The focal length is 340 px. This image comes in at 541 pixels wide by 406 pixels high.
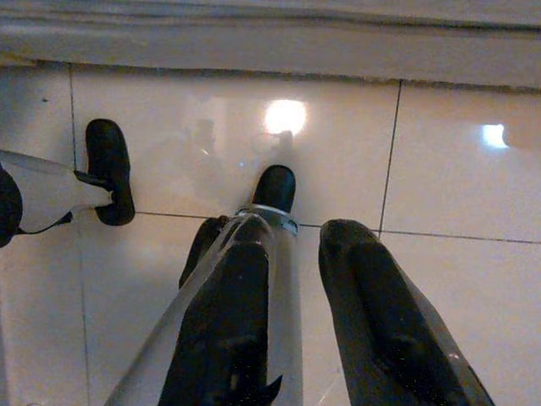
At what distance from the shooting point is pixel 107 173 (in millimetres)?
556

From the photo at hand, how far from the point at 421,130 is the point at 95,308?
0.70 m

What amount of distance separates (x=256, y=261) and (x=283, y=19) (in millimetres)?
255

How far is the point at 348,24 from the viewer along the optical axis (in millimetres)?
276

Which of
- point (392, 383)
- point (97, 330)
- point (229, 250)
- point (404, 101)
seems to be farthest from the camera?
point (97, 330)

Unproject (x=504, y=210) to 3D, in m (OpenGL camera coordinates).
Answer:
(0.424, -0.014, -0.617)

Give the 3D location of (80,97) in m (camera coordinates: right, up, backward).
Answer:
(-0.335, 0.187, -0.603)

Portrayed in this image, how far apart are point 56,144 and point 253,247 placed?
66.5 cm

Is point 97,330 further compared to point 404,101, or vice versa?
point 97,330

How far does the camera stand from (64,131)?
60.8 cm

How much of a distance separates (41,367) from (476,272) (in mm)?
892

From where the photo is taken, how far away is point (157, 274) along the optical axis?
0.65 meters

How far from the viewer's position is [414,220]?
63.0 cm

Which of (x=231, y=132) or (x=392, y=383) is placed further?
(x=231, y=132)

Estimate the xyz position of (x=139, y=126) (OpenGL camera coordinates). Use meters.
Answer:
(-0.235, 0.137, -0.613)

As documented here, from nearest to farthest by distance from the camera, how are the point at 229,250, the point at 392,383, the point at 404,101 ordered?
the point at 392,383 → the point at 229,250 → the point at 404,101

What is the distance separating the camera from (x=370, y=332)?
6.3 centimetres

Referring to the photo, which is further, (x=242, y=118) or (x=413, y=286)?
(x=242, y=118)

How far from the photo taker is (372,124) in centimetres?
59.6

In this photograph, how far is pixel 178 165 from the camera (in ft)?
2.05

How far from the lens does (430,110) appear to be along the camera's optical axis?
0.59 m

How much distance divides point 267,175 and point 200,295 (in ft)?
1.64

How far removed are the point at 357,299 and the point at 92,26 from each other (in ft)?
1.20
